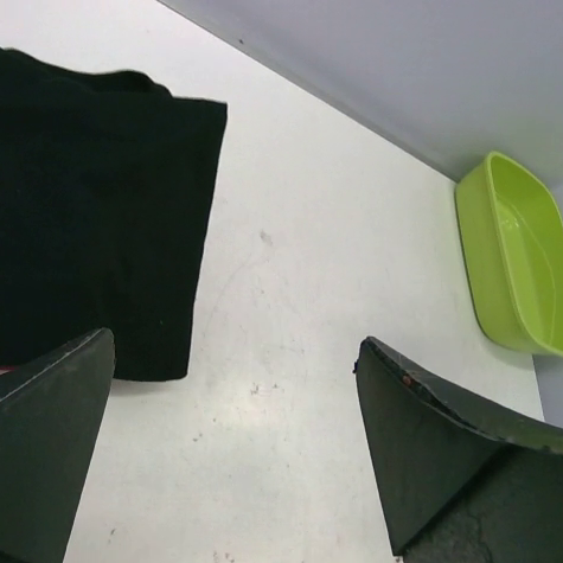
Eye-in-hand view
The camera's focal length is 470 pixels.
* **the black cloth located at (42, 192) camera depth:** 0.316 meters
* **the black cloth located at (42, 192) offset left or right of the fingertips:** Left by 0.138 meters
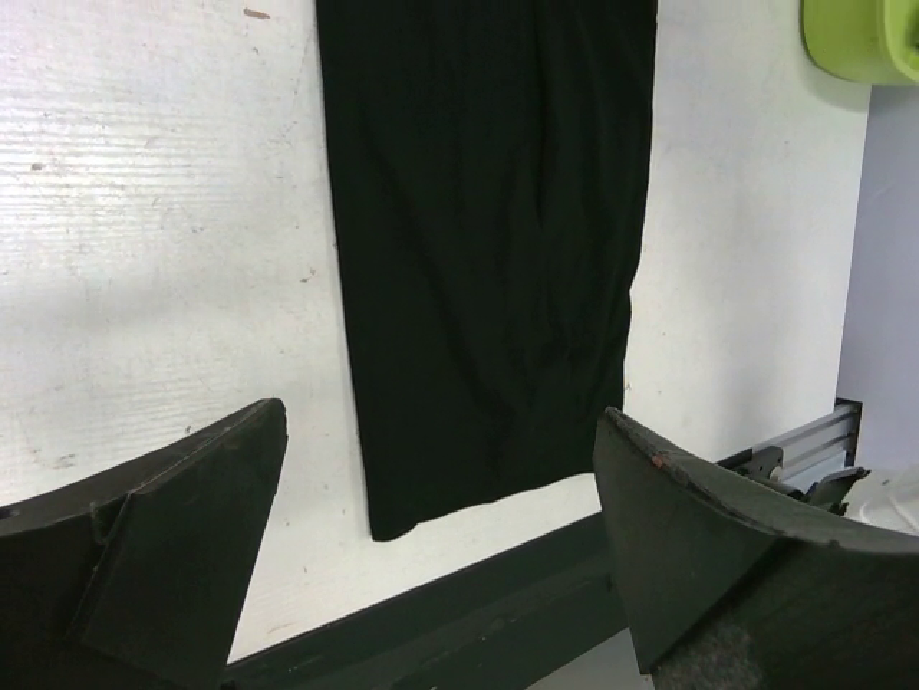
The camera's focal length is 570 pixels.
* **the black cloth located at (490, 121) camera depth:** 0.355 meters
* **the black cloth offset left or right of the fingertips:** Right by 0.022 meters
